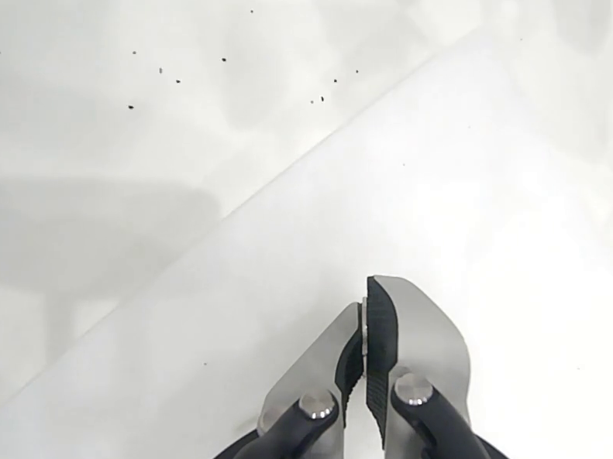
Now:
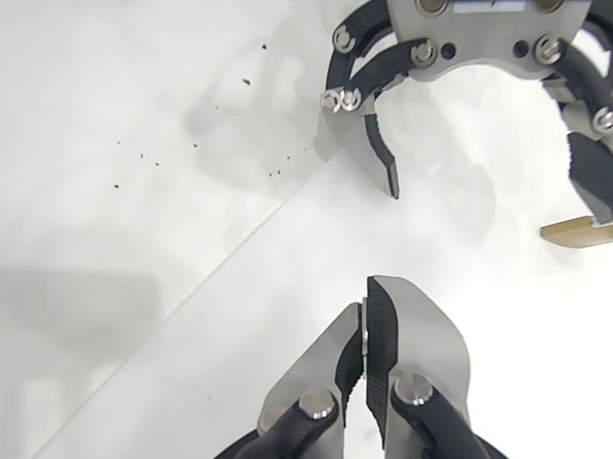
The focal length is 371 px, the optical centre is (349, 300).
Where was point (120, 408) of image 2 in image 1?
[131, 357]
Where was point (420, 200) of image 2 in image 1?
[491, 144]
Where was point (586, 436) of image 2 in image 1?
out of view
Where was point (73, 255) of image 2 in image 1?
[83, 186]
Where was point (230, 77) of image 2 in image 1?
out of view
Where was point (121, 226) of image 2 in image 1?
[136, 155]
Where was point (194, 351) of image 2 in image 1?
[211, 304]
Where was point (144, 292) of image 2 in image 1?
[159, 234]
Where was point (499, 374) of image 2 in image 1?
[552, 358]
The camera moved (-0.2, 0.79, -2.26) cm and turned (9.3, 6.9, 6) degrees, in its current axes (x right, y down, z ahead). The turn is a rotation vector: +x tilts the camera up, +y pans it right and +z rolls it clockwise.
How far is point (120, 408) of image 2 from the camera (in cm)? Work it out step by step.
In image 1: (131, 357)
Lens distortion: too large to triangulate
Depth by eye ≈ 13.7 cm
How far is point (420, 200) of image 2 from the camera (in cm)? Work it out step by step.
In image 1: (491, 144)
Lens distortion: small
With the camera's turn undone = (491, 144) rotated by (-9.3, -6.9, -6) degrees = (423, 205)
Parallax in y = 205 − 200 = 5 px, too small to triangulate
Depth by eye ≈ 20.7 cm
